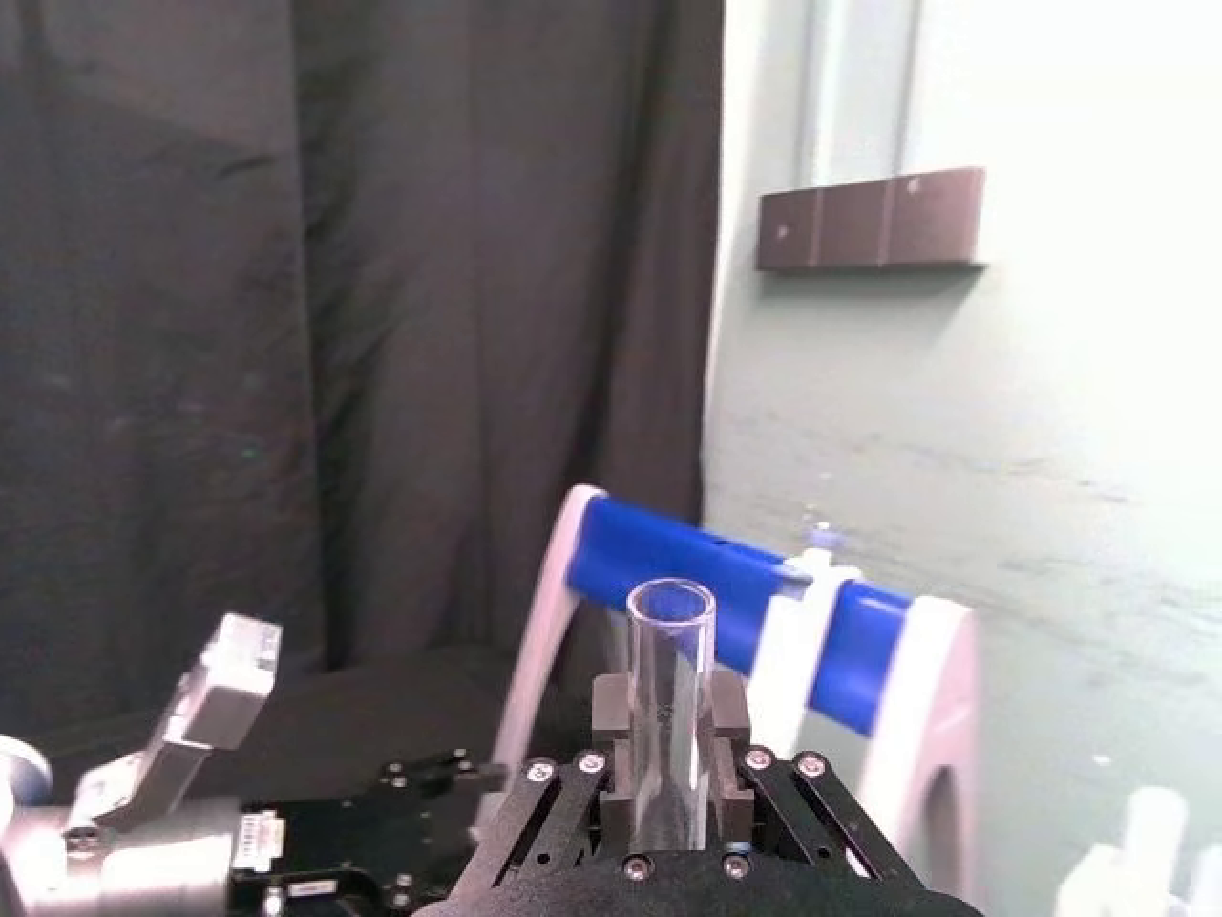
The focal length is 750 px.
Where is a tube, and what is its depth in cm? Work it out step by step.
Pixel: (684, 667)
Opposite edges: (631, 715), (709, 715)
Span in the image = 709 - 631 = 78 px
Real span ≈ 1.4 cm
Distance from the camera = focal length × real span / span in the image = 750 × 1.4 / 78 = 13.5 cm
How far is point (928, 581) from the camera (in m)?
0.80
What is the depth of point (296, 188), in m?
0.70
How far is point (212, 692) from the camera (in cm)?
29.9
